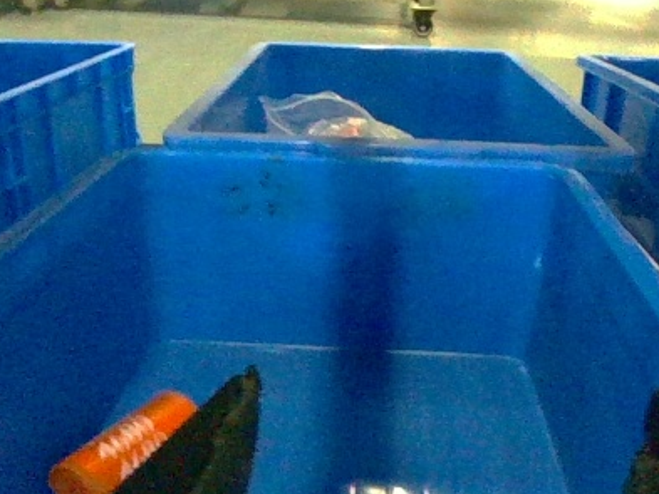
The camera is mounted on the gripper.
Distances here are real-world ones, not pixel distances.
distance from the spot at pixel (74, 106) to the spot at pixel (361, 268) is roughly four hundred thirty-four millimetres
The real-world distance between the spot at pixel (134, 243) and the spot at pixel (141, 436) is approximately one hundred fifty-four millimetres.
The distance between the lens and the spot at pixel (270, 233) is four hundred ninety-one millimetres.
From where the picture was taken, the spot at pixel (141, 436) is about three hundred seventy-two millimetres away.
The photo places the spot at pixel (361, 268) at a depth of four hundred ninety-seven millimetres.
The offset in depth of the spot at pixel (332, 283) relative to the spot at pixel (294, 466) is eighty-seven millimetres.
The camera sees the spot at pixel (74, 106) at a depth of seven hundred fifty-five millimetres.
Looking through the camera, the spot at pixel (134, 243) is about four hundred seventy-eight millimetres away.
